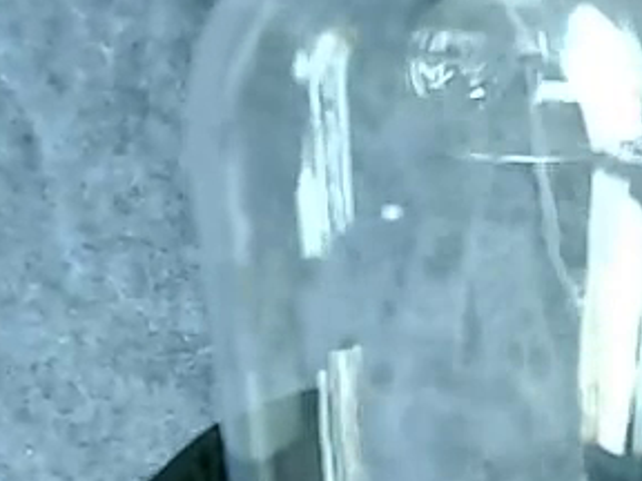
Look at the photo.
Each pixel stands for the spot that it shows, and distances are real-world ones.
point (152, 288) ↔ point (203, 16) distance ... 5.2 centimetres
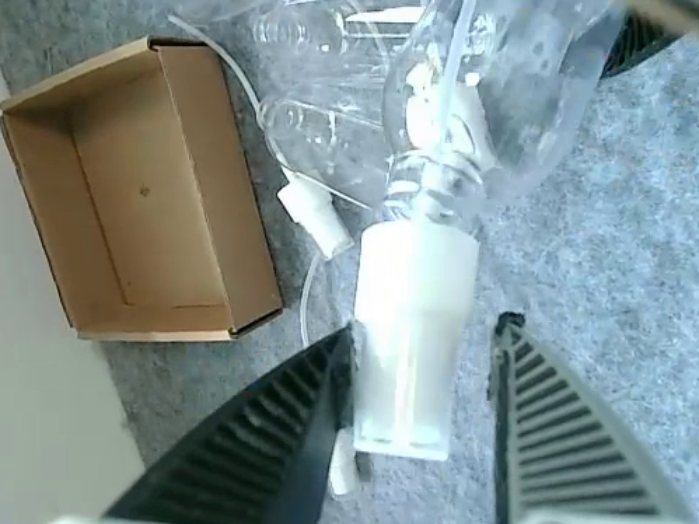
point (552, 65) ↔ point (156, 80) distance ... 28.5 centimetres
